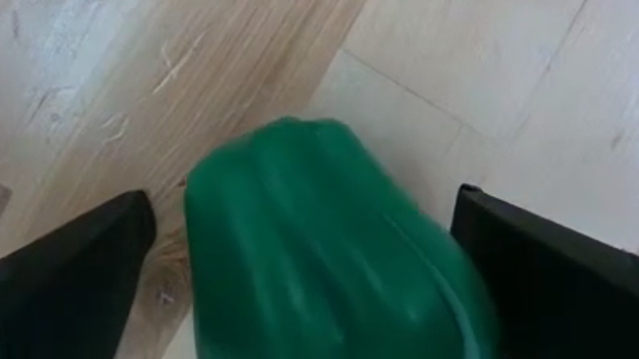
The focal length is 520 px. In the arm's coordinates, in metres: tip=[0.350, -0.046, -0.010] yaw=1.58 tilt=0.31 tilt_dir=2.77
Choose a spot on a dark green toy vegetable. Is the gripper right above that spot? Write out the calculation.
Dark green toy vegetable: at (346, 316)
Spot straight below the gripper: (291, 213)
Error right in the picture: about 0.001 m
Error up in the picture: about -0.007 m
Picture right, in the arm's axes = (cos(yaw), sin(yaw)) = (cos(1.58), sin(1.58)) = (-0.009, 1.000)
Picture up, in the arm's axes = (-sin(yaw), cos(yaw)) = (-1.000, -0.009)
Move = error right * picture right + error up * picture up = 0.001 * (-0.009, 1.000) + (-0.007) * (-1.000, -0.009) = (0.007, 0.001) m
New position = tip + move = (0.350, -0.046) + (0.007, 0.001) = (0.357, -0.045) m
Distance to move = sqrt(0.007^2 + 0.001^2) = 0.007 m
Lined up (within 0.02 m)? 0.007 < 0.02, so yes
